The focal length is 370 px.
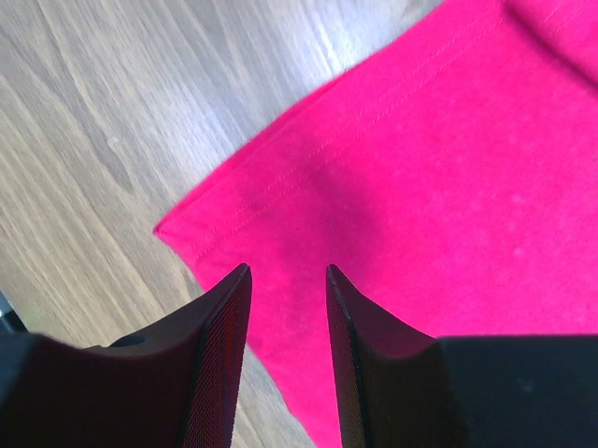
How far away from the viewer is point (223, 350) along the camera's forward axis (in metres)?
0.100

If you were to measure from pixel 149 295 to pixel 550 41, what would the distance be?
0.722 feet

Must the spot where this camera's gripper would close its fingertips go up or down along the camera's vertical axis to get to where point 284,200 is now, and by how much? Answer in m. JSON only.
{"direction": "up", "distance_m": 0.032}

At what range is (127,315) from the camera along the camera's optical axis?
200 millimetres

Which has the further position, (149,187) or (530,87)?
(149,187)

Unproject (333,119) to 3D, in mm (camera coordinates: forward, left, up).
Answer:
(165, -14, 49)

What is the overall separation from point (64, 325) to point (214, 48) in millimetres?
172

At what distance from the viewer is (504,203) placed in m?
0.167

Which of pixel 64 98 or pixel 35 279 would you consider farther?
pixel 35 279

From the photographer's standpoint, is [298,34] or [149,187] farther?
[149,187]

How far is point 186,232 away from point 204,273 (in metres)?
0.023

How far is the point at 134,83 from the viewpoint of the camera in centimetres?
17.0

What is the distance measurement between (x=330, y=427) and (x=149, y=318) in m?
0.118

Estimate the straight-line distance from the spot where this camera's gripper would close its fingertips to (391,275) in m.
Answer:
0.060

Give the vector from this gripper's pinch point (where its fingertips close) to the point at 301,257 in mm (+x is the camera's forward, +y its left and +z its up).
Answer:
(33, -6, 4)

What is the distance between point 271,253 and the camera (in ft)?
0.601

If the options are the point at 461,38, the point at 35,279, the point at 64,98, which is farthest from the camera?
the point at 35,279

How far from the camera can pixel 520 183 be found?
0.164 m

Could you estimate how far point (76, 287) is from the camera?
0.199m

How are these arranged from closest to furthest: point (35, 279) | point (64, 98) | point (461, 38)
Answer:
point (461, 38) → point (64, 98) → point (35, 279)

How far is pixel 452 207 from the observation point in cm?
16.9

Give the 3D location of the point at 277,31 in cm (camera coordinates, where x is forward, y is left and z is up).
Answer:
(15.9, 1.1, 8.7)

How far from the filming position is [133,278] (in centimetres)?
19.4

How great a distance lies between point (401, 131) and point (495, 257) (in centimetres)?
7.5

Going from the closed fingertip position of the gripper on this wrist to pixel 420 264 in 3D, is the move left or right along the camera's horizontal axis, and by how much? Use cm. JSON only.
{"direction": "right", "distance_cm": 6.4}

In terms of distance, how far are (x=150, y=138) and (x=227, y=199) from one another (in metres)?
0.047

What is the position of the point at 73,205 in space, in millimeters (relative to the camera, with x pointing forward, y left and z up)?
(187, 118, 12)
